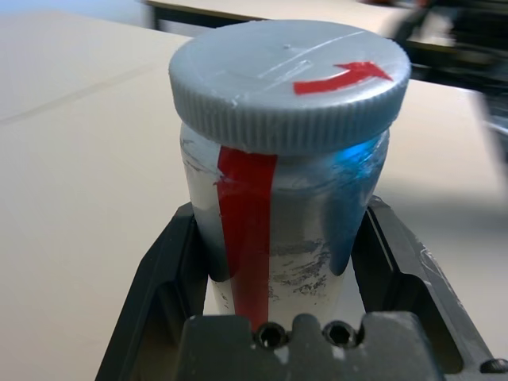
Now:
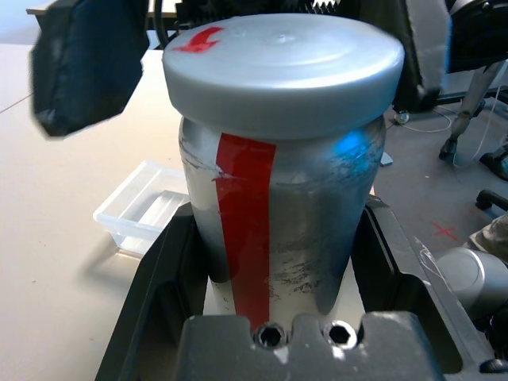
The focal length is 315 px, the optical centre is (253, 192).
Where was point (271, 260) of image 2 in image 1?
moved
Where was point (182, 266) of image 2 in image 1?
on the gripper
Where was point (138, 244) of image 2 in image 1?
hidden
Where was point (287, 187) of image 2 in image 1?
moved
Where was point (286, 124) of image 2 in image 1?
moved
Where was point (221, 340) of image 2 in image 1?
on the gripper
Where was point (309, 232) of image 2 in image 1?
moved
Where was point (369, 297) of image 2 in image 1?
on the gripper
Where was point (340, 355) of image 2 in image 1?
on the gripper
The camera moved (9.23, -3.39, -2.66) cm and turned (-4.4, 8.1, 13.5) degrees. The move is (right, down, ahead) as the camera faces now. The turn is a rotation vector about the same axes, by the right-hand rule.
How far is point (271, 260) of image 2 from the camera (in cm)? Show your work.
Match in image 1: it moved, so can't triangulate
Estimated depth ≈ 9.3 cm
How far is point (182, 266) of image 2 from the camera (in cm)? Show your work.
Match in image 1: it moves with the camera, so can't triangulate
Estimated depth ≈ 9.2 cm
